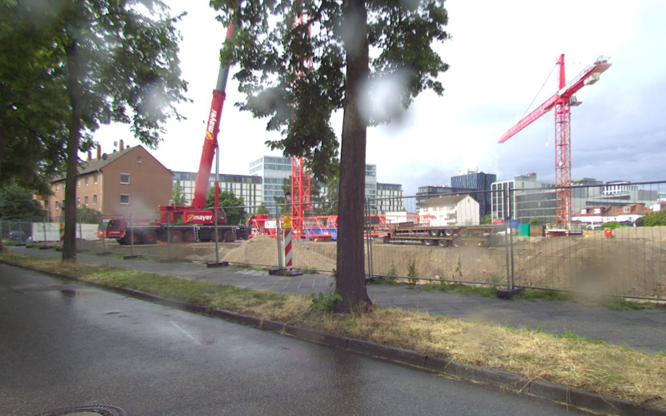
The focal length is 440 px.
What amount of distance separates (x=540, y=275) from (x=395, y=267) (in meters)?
21.8

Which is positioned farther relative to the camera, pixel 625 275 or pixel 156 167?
pixel 156 167

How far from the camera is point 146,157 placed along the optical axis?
212ft

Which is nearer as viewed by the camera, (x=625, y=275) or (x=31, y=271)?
(x=31, y=271)

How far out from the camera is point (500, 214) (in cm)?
819

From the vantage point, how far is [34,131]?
27.4 meters

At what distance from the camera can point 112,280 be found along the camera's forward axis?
1232 cm

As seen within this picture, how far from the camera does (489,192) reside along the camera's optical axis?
8354mm

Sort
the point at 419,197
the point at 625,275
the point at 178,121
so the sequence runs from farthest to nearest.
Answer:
1. the point at 625,275
2. the point at 178,121
3. the point at 419,197

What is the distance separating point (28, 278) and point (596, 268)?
2806 centimetres

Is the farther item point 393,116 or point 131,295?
point 131,295

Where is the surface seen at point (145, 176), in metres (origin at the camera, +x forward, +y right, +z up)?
(64.58, -26.41, 4.40)

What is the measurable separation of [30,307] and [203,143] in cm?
4475

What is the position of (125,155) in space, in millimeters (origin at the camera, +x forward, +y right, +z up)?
(62816, -28364, 6971)

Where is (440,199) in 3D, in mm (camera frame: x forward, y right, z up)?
(9134, 2252, 163)

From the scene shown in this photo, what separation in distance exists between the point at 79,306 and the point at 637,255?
35796mm

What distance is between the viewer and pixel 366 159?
6616 mm

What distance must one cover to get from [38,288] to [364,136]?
996cm

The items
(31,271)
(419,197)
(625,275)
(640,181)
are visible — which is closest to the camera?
(640,181)

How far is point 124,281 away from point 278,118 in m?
6.39

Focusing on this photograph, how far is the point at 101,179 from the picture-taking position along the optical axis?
199 feet

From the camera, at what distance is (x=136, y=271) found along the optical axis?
1483cm

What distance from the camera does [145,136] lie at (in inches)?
742
